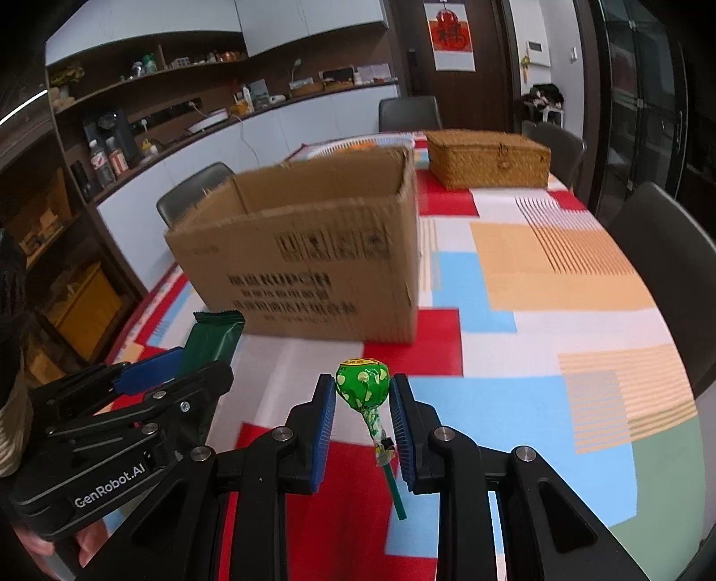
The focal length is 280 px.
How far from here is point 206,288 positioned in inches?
10.17

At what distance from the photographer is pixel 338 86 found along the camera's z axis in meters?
1.540

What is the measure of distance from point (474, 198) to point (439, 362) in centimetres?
36.0

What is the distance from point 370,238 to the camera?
0.584ft

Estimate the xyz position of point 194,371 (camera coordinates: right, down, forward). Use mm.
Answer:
(-84, 32, 117)

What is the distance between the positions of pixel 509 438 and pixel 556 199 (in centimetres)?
49.7

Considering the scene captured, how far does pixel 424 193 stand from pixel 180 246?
0.438 meters

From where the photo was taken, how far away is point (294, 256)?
0.664ft

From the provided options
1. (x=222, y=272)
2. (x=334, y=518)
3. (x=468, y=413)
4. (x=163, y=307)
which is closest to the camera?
(x=334, y=518)

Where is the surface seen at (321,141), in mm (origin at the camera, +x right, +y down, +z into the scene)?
(-308, -1252, 1782)

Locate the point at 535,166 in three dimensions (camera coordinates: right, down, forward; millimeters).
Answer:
(362, -296, 436)

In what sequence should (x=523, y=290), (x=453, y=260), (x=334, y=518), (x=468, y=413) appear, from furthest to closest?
(x=453, y=260) → (x=523, y=290) → (x=468, y=413) → (x=334, y=518)

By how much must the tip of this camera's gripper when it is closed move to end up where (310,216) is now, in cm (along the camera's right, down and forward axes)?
(-3.5, -9.7, 4.4)

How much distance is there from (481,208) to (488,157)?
0.126 meters

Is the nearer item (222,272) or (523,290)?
(222,272)

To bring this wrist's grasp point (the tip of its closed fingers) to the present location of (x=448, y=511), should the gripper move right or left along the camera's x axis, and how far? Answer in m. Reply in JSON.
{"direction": "right", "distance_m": 0.019}

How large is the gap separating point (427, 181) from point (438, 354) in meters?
0.432

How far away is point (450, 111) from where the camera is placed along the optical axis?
5.941ft

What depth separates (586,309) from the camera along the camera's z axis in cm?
24.6

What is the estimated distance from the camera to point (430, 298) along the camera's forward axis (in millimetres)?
303

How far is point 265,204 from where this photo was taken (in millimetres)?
334

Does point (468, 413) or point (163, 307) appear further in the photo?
point (163, 307)

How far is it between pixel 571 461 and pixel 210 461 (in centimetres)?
24.7

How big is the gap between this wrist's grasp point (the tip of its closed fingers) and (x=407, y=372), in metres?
0.125

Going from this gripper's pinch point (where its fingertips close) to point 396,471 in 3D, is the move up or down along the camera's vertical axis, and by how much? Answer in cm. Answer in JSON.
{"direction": "down", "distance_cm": 9.0}

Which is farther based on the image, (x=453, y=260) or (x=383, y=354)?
(x=453, y=260)

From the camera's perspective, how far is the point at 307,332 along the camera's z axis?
0.280 meters
